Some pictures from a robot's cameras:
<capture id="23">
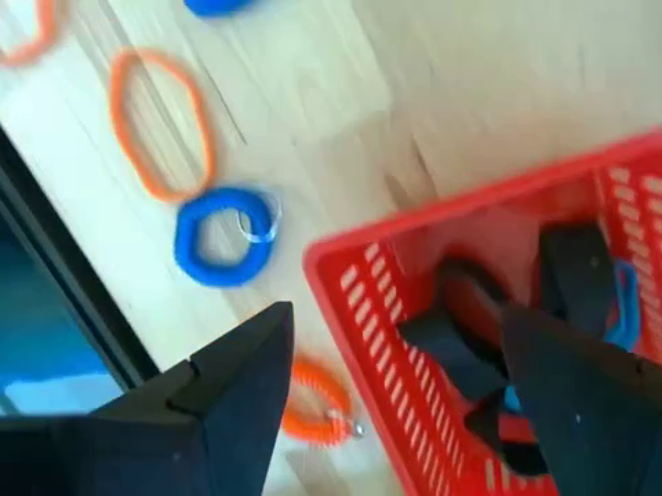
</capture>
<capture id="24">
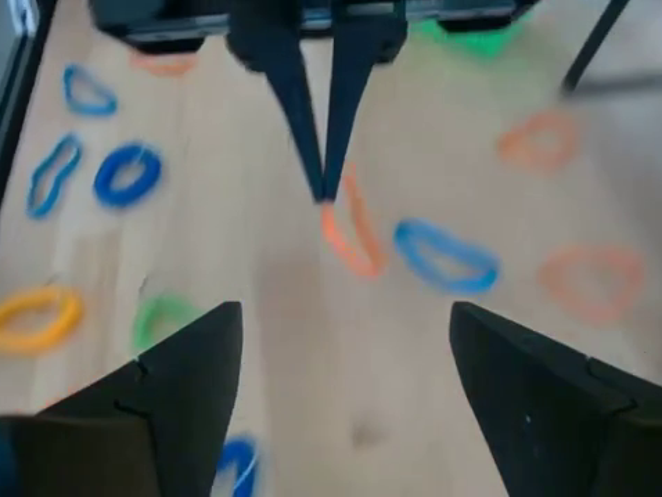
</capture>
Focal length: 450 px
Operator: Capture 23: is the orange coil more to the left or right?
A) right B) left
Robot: B) left
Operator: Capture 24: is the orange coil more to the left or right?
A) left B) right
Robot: B) right
